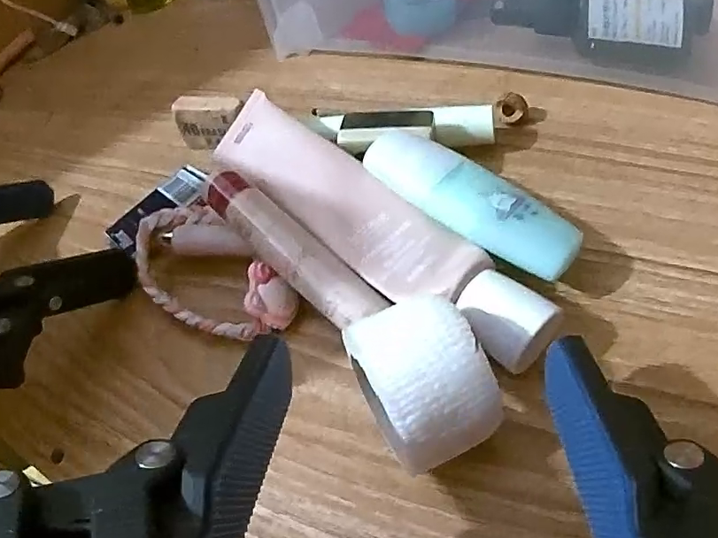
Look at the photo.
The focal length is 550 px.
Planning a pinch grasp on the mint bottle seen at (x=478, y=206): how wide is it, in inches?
0.8
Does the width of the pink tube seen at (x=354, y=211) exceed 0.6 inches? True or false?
True.
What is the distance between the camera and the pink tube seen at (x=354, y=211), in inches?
6.6
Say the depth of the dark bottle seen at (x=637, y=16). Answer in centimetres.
20.3
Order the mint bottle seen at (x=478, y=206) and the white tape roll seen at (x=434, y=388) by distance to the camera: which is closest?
white tape roll
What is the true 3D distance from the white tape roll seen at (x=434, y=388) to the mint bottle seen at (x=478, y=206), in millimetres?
63
